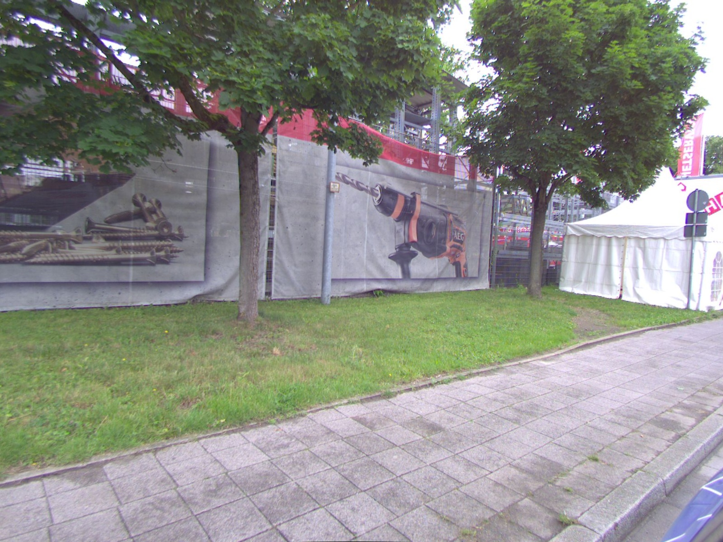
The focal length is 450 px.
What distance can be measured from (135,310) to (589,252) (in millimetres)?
13714

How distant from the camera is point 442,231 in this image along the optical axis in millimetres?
12845

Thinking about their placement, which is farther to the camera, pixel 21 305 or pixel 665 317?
pixel 665 317

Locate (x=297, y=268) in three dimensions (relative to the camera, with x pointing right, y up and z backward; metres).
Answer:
(-1.40, 0.05, -9.77)

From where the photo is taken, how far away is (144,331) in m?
5.67

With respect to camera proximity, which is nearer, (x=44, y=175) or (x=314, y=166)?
(x=44, y=175)

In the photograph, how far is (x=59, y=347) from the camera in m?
4.58

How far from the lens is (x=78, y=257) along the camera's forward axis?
7.07 m

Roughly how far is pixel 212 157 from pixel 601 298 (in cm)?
1108

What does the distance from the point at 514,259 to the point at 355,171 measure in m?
7.48

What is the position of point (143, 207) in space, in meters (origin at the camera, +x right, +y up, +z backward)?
(-3.74, 1.06, -7.63)

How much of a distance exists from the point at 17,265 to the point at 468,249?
11.0 m

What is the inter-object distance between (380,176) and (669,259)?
897cm

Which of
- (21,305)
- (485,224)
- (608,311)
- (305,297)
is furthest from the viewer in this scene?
(485,224)

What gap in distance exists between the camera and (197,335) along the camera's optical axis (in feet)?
19.1

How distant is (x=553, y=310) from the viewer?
9.90 m

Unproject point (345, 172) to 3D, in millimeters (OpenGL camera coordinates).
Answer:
(-378, 2206, -10408)

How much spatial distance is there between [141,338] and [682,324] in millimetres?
10803

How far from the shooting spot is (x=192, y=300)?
327 inches

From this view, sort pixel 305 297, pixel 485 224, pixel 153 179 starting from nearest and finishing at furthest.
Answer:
pixel 153 179
pixel 305 297
pixel 485 224

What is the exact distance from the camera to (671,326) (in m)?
9.67

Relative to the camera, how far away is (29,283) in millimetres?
6717

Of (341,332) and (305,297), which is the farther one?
(305,297)
